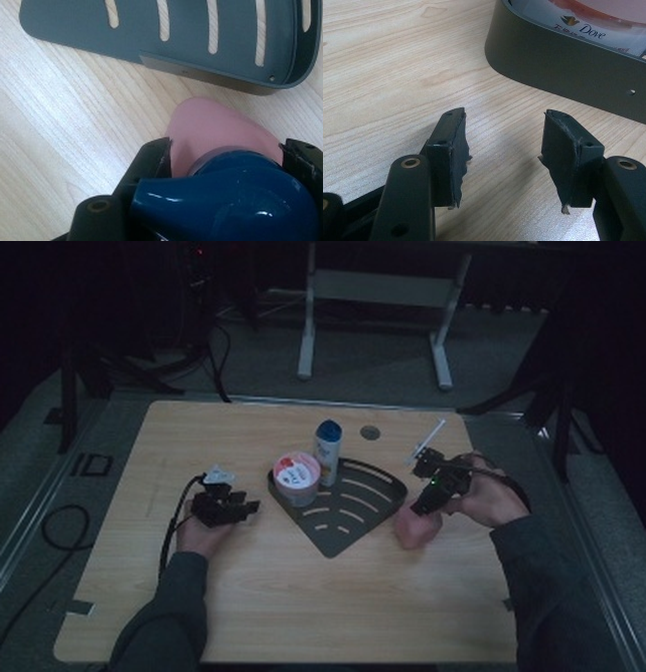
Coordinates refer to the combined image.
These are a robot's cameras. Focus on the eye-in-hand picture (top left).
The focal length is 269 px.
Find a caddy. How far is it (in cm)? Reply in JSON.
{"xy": [186, 37], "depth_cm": 22.0}
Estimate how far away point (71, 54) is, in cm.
21.4
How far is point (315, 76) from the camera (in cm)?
23.2
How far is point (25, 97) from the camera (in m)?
0.21
